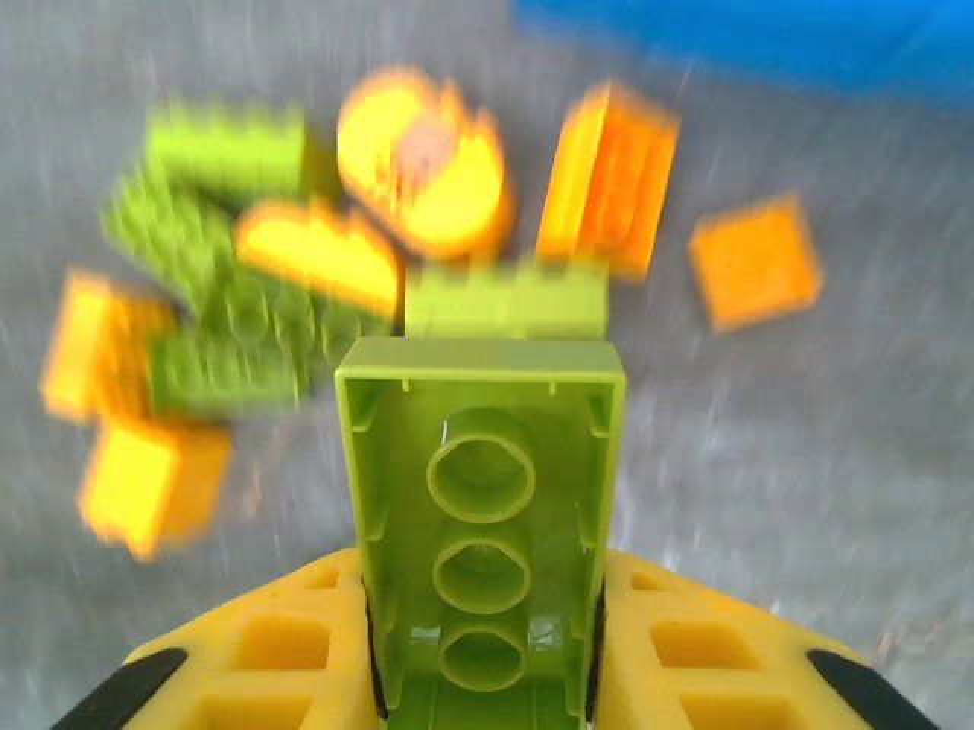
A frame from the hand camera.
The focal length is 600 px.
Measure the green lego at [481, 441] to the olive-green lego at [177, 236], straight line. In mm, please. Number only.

197

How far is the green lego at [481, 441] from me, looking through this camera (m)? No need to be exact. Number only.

0.08

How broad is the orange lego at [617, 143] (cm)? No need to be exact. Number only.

4

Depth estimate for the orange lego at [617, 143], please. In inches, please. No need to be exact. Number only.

7

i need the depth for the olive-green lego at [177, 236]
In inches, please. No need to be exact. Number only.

9

